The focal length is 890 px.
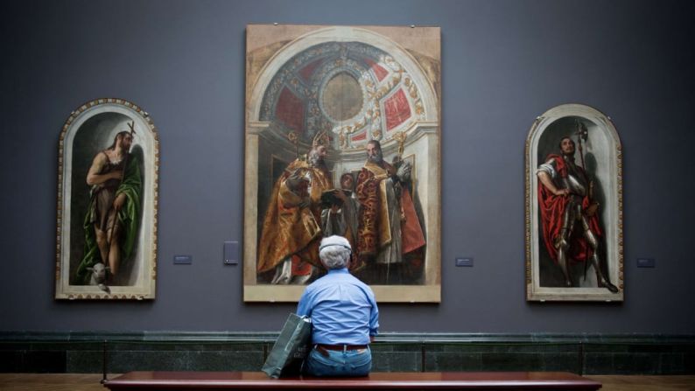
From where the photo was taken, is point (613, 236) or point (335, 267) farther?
point (613, 236)

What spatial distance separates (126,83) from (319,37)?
2.98 meters

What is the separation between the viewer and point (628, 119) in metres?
13.6

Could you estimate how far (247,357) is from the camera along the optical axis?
1288 cm

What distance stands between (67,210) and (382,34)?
5350mm

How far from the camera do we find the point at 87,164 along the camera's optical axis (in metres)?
13.2

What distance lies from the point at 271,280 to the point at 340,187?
5.57 feet

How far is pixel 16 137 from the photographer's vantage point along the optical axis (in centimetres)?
1330

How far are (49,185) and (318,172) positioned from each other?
13.1 feet

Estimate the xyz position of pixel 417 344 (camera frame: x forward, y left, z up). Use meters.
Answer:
(13.02, -1.03, -2.18)

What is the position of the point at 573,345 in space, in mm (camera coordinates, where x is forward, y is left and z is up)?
(12969, -3302, -2197)

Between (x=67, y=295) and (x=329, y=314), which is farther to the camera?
(x=67, y=295)

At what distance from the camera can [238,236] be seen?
13203 millimetres

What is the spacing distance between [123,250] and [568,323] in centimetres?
669

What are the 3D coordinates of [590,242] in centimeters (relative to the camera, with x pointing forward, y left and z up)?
(1334, -365, -71)

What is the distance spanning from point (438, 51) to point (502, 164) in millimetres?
1976

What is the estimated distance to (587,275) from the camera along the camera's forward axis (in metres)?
13.3

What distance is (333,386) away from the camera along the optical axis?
761 cm

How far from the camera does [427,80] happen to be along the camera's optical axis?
43.7 ft

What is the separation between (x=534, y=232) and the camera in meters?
13.3
